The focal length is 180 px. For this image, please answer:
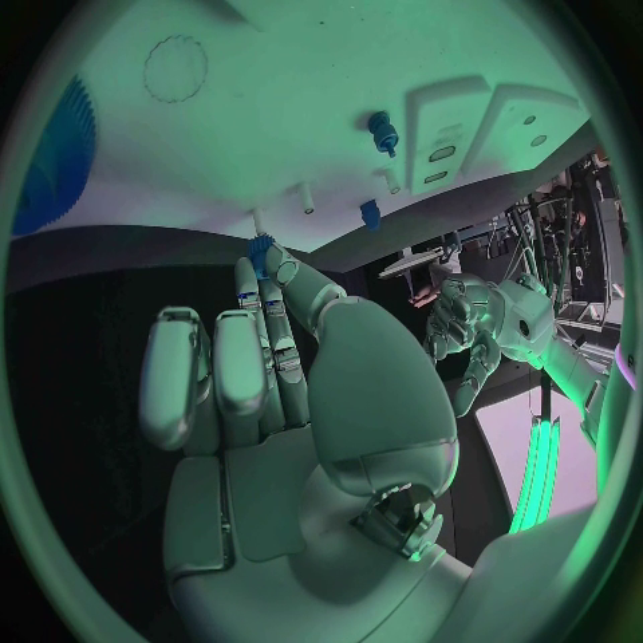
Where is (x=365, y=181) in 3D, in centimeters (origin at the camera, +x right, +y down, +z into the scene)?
(4.3, -10.0, 13.9)

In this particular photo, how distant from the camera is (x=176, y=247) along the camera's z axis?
13.6cm

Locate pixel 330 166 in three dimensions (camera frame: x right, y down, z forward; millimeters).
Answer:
(10, -89, 111)

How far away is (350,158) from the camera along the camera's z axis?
0.350 feet

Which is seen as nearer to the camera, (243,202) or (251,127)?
(251,127)

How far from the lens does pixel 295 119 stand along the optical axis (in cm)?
6.8

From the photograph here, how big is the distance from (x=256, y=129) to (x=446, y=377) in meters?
3.47

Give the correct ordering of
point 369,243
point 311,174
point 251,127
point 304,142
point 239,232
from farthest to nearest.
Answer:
point 369,243
point 239,232
point 311,174
point 304,142
point 251,127

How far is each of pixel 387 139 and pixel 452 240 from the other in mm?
1454

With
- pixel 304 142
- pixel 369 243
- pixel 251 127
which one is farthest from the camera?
pixel 369 243

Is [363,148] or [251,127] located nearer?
[251,127]

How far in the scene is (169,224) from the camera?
10.0 centimetres

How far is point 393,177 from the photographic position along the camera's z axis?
127 mm

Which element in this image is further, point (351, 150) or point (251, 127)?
point (351, 150)

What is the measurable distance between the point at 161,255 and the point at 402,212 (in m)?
0.30

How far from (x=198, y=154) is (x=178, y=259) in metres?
0.13

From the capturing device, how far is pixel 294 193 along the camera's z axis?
0.426 ft

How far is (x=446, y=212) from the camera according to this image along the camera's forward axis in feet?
0.87

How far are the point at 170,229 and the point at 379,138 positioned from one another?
15.5cm

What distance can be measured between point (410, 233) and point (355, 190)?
29.9 centimetres

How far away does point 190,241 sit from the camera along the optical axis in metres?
0.14

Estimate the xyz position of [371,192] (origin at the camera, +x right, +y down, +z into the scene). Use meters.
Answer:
(0.055, -0.104, 0.159)

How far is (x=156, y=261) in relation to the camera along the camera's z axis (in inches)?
5.44
